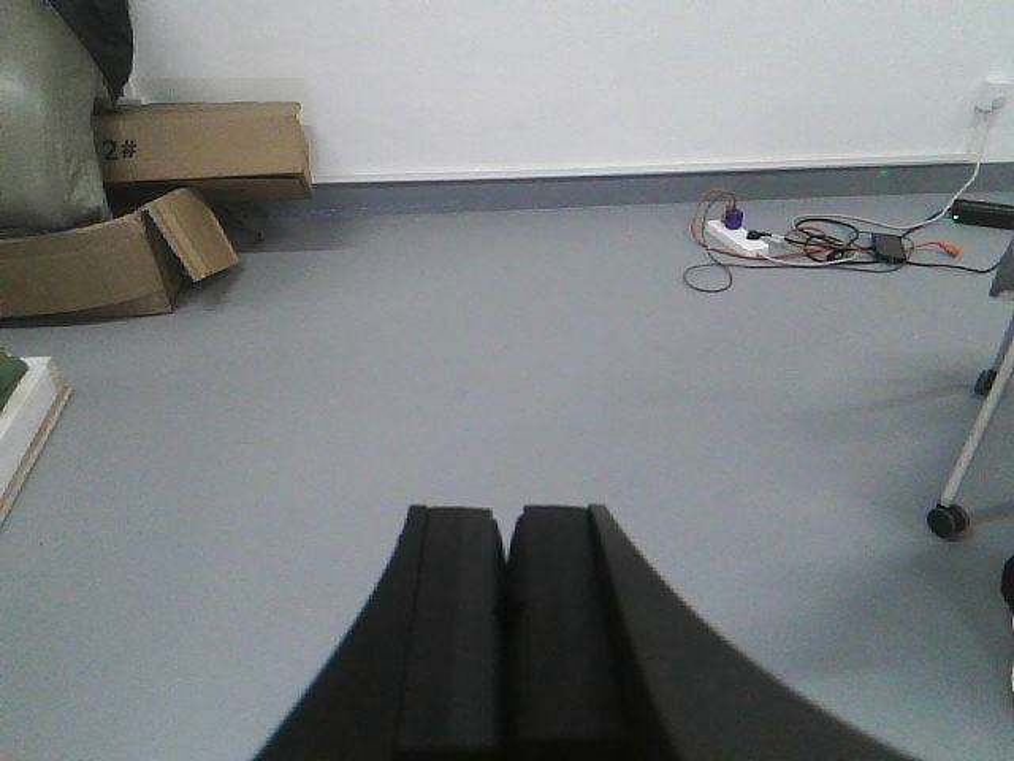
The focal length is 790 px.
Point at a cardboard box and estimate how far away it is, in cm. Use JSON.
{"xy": [121, 268], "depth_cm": 184.5}
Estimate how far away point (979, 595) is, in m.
1.268
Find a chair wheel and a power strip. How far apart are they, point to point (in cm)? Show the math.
Chair wheel: at (948, 519), depth ≈ 135.4 cm
Power strip: at (726, 238), depth ≈ 231.4 cm
Offset across the image ≈ 63.1 cm
Depth offset = 231.4 - 135.4 = 96.0 cm
Straight-line distance = √(offset across the image² + depth offset²) = √(63.1² + 96.0²) = 114.9 cm
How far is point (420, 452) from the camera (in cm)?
153.2
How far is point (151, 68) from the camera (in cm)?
216.8
